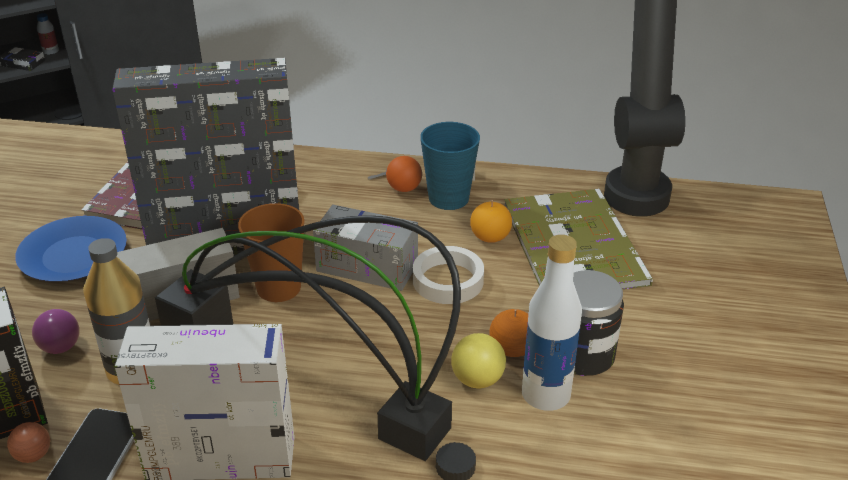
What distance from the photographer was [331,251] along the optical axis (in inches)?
53.31

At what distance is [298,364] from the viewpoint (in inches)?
48.79

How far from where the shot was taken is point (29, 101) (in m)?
3.11

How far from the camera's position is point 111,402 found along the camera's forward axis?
3.893ft

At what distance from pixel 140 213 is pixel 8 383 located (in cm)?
32.1

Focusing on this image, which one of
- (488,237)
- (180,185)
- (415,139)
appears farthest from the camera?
(415,139)

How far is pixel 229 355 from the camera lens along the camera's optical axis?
1.00 meters

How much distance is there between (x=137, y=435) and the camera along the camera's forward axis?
3.433ft

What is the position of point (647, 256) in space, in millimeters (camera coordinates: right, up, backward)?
(323, -24, -1417)

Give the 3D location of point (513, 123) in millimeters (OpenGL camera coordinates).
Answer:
(310, 404, -3397)

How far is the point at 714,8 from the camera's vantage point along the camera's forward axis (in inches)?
163.92

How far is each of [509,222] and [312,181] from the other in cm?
34.5

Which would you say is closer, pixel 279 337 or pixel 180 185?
pixel 279 337

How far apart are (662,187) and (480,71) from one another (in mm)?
2282

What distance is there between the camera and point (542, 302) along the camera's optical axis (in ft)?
3.59

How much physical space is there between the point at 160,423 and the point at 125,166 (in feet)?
2.14

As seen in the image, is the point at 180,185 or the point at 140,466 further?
the point at 180,185
